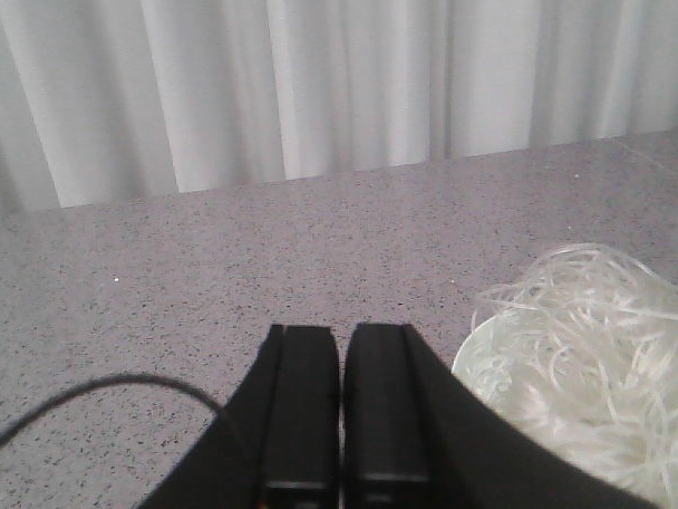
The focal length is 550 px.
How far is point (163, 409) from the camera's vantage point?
0.35 meters

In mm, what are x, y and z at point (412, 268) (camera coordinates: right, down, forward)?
(63, 12, 472)

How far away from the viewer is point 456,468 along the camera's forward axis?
0.222 feet

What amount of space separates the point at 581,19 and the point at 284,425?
709 millimetres

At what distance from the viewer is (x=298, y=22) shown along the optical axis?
591 mm

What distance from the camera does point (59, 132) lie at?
0.61 metres

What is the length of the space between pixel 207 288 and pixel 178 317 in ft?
0.14

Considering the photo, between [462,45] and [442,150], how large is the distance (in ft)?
0.43

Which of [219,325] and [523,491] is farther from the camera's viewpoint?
[219,325]

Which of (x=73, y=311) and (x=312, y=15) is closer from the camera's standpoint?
(x=73, y=311)

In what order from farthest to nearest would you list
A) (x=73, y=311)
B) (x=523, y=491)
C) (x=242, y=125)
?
(x=242, y=125), (x=73, y=311), (x=523, y=491)

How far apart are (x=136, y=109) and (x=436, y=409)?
0.65 meters

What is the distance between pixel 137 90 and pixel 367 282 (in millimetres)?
376

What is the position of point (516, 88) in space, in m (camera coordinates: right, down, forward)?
(0.213, -0.198, 0.649)

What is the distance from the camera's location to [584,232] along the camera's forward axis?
0.51 meters

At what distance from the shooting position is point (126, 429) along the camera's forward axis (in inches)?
13.40

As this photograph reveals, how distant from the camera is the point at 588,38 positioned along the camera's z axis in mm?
656

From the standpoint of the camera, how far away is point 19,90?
0.59 meters

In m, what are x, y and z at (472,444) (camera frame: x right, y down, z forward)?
(0.017, 0.024, 0.072)

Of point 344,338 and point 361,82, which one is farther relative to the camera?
point 361,82

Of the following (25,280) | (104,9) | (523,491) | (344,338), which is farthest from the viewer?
(104,9)

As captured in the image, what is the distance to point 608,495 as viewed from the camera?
62 millimetres

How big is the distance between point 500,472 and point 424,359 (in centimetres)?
3.3
